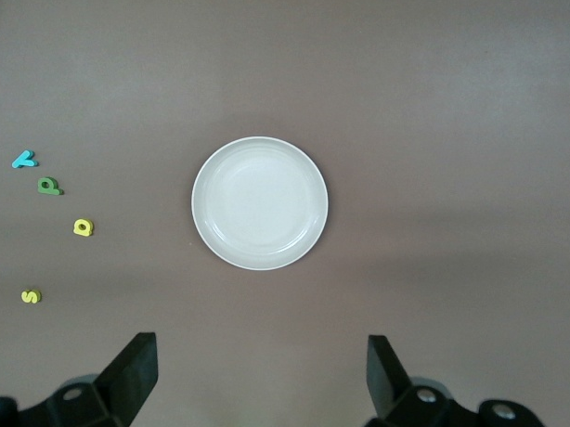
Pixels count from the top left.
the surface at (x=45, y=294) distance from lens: 583 mm
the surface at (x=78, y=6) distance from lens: 492 mm
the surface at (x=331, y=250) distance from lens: 560 mm
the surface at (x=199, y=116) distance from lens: 521 mm
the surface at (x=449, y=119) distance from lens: 518 mm
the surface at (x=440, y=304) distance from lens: 576 mm
